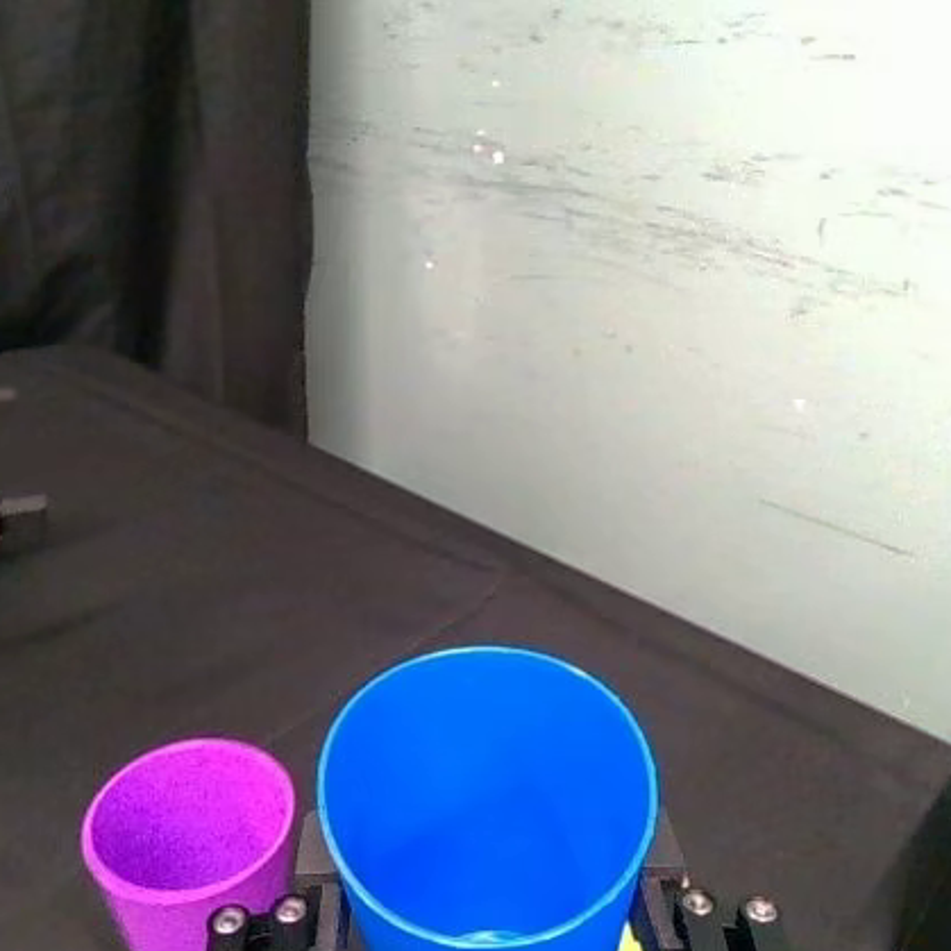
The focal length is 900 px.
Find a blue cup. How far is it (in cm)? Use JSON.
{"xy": [486, 829], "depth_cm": 19.8}
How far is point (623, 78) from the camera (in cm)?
68.9
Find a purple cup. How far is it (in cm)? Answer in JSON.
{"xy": [187, 863], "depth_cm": 32.4}
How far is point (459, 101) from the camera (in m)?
0.805
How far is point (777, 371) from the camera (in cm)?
68.3
